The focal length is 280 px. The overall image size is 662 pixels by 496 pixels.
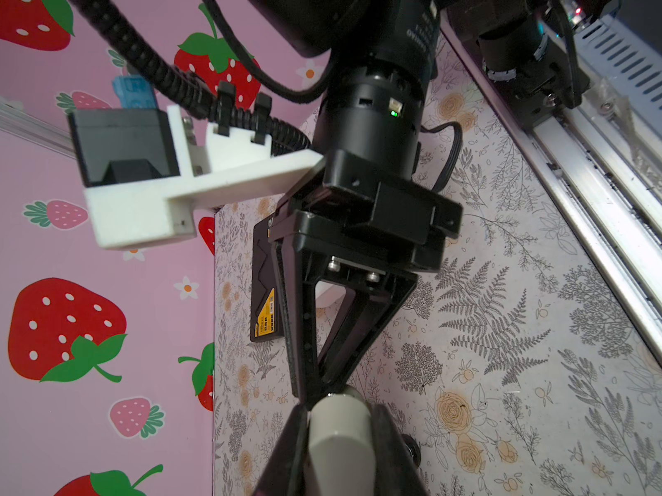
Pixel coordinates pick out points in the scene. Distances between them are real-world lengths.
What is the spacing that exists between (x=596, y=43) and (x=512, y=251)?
234 mm

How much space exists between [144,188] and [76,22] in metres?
0.647

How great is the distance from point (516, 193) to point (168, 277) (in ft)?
2.491

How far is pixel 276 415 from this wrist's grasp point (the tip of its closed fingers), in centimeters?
46.8

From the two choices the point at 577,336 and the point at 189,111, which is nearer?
the point at 189,111

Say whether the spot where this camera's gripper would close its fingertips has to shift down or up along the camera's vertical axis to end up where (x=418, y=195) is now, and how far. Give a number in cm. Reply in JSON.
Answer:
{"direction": "up", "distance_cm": 7.4}

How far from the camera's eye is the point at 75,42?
53.6 cm

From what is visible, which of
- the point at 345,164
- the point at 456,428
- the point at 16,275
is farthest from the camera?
the point at 16,275

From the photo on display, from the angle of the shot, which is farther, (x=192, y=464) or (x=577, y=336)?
(x=192, y=464)

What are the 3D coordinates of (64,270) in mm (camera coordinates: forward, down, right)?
(580, 44, -535)

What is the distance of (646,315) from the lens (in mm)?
228

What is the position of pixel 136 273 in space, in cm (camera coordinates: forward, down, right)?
(67.3, 5.8, -45.8)

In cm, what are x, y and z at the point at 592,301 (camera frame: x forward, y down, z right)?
(25.4, 4.8, 25.1)

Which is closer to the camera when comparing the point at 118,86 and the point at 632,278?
the point at 118,86

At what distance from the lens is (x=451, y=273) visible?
34.9 centimetres

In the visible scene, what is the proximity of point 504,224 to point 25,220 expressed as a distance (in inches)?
33.27

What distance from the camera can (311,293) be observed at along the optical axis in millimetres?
121

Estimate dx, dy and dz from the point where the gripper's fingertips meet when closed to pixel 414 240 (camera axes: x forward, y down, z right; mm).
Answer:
(18, -57, 31)

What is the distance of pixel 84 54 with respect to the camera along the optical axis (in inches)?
21.70

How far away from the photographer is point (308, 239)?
113 mm

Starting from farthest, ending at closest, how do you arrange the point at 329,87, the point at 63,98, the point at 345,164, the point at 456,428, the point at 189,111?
the point at 63,98 > the point at 456,428 > the point at 329,87 > the point at 189,111 > the point at 345,164

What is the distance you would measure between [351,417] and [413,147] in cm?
12.1

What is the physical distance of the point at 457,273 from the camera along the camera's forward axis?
344 mm

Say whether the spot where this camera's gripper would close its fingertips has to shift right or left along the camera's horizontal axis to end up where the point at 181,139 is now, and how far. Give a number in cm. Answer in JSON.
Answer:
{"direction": "left", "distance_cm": 6.0}

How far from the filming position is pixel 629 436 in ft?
0.709

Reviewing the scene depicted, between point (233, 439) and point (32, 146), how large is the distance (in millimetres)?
734

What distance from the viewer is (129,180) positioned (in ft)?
0.344
